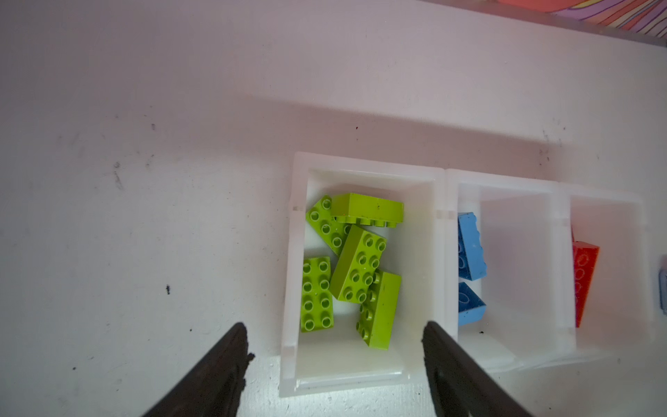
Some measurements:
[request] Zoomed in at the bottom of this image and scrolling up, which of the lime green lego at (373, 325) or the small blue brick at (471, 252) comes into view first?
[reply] The lime green lego.
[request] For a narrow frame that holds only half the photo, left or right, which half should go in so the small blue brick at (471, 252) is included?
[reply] Right.
